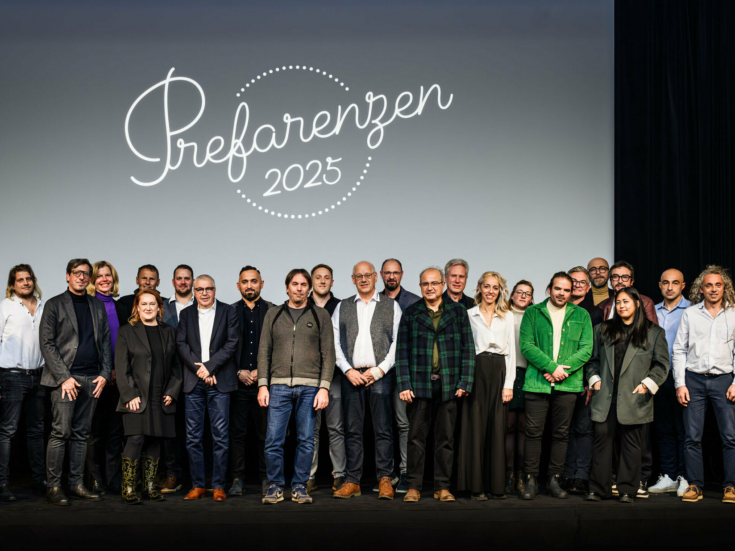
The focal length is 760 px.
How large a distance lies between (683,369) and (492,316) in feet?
4.10

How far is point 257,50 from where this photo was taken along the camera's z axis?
6285mm

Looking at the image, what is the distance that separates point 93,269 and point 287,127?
2.03m

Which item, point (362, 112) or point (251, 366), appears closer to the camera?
point (251, 366)

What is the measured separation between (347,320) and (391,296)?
0.52 meters

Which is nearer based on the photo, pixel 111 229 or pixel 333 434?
pixel 333 434

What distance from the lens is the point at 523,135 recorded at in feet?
21.1

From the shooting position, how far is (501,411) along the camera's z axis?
15.9 ft

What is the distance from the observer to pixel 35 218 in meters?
6.04

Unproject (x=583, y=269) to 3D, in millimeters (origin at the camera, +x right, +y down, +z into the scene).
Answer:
(1476, -43, 5237)

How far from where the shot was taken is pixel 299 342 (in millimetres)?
4731

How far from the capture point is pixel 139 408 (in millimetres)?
4626

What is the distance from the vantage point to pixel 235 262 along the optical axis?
244 inches

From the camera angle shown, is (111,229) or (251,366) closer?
(251,366)

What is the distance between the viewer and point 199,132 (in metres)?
6.22

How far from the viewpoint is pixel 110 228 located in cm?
610

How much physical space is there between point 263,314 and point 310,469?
3.54 ft

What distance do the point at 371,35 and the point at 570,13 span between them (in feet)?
5.60

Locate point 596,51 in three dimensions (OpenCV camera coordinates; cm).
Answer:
(194, -190, 650)

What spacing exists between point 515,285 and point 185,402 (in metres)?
2.43

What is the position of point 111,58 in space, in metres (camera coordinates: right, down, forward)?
(-2.12, -1.80, 6.18)
